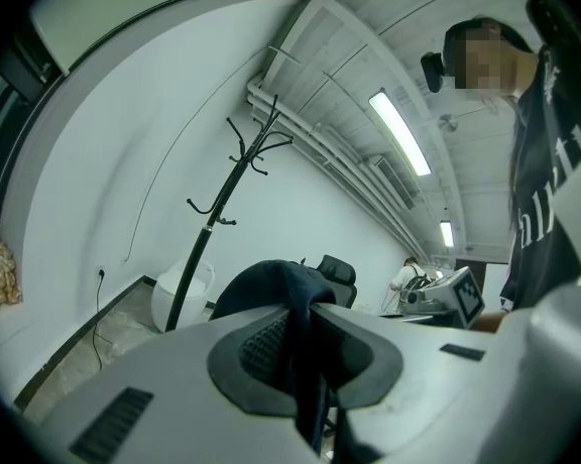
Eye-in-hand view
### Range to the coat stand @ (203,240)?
0.66 m

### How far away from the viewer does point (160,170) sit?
0.92 m

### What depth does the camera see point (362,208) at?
2.77 m

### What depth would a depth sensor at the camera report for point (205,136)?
1.37 m

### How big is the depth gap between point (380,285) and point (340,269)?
1.99 m

